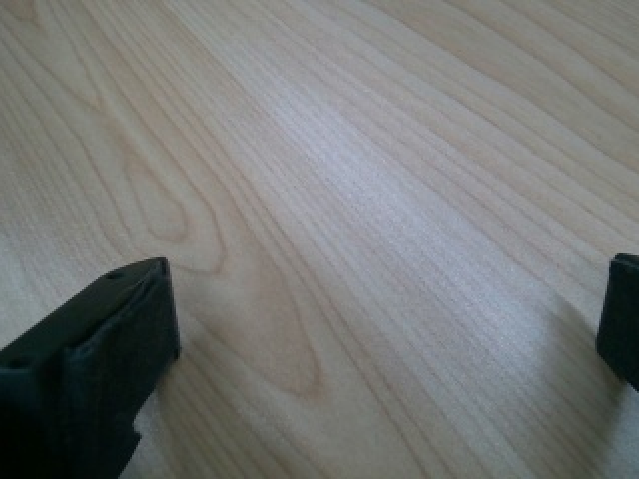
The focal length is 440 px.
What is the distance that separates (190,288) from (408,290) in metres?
0.051

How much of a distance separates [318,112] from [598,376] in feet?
0.318

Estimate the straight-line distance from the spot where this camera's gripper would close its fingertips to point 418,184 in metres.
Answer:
0.023

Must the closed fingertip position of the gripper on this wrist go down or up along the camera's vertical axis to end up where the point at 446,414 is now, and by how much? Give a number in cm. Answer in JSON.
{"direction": "down", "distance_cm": 2.9}

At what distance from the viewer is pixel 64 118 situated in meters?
0.130

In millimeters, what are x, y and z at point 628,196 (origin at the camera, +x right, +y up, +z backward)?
(81, 11, -108)

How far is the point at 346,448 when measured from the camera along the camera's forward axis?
0.282 ft

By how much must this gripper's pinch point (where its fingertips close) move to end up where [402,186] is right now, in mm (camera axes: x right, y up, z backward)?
(6, 20, -2)

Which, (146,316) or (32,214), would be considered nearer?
(146,316)

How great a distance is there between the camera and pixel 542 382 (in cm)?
8.9

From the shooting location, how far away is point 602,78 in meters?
0.128

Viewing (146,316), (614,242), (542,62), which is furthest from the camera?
(542,62)

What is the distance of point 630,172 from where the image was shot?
0.367ft

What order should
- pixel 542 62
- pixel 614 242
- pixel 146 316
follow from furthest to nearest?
1. pixel 542 62
2. pixel 614 242
3. pixel 146 316

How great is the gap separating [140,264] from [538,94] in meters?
0.118

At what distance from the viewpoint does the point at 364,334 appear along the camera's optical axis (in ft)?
0.315

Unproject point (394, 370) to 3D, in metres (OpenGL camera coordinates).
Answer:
(0.016, -0.028, -0.092)

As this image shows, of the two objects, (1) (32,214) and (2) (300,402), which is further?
(1) (32,214)

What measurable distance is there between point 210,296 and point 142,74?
0.078m

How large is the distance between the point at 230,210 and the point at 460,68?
8.3 cm

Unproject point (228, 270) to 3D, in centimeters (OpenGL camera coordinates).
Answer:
(-2.1, -0.7, -10.5)

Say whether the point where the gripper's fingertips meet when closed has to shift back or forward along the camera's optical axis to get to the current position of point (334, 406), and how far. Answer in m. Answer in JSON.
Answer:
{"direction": "back", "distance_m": 0.022}

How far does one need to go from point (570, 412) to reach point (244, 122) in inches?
4.26

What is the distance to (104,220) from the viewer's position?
114 millimetres

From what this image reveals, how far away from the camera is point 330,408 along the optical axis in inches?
3.53

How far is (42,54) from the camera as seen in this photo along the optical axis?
0.143 metres

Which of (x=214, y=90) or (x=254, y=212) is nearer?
(x=254, y=212)
